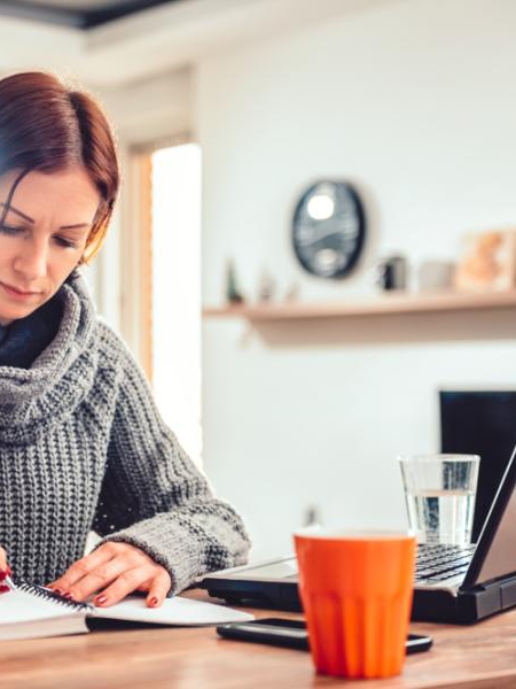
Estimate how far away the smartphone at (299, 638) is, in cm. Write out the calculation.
Edge pixels: (217, 626), (427, 650)
Real size across the view ≈ 17.6 cm
Apparent size = √((427 - 217)² + (650 - 626)²) = 211 px
Focal length ≈ 1170 px
Depth = focal length · real size / apparent size = 1170 · 17.6 / 211 = 97.6 cm
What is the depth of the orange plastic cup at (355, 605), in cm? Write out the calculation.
Edge pixels: (354, 532), (354, 680)
Real size across the view ≈ 10.5 cm
Apparent size = 680 - 532 = 148 px
Depth = focal length · real size / apparent size = 1170 · 10.5 / 148 = 83.0 cm
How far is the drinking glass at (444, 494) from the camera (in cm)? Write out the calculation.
Edge pixels: (439, 454), (439, 545)
Real size across the view ≈ 10.0 cm
Apparent size = 545 - 454 = 91 px
Depth = focal length · real size / apparent size = 1170 · 10.0 / 91 = 128.6 cm
